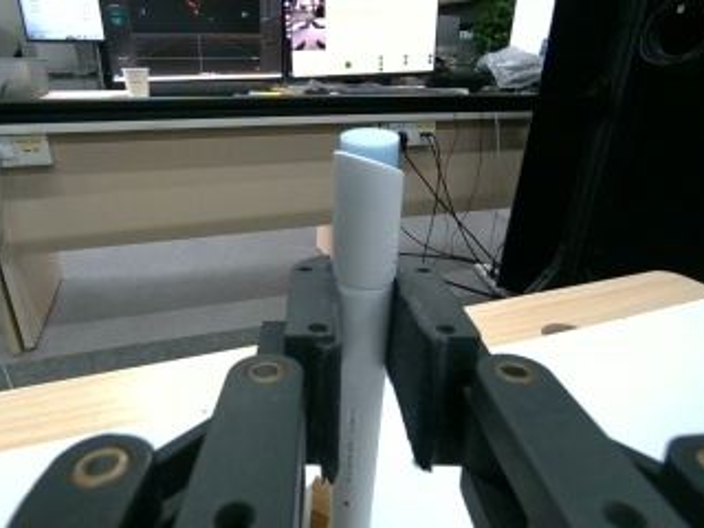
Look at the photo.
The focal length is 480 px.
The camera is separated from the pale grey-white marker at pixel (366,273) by 10 cm.
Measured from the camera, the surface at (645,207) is 124 cm away.
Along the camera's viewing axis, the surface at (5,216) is 136 cm out.
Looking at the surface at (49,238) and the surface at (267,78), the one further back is the surface at (267,78).
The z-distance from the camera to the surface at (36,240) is 142 cm.
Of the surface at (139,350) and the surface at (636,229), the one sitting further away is the surface at (139,350).
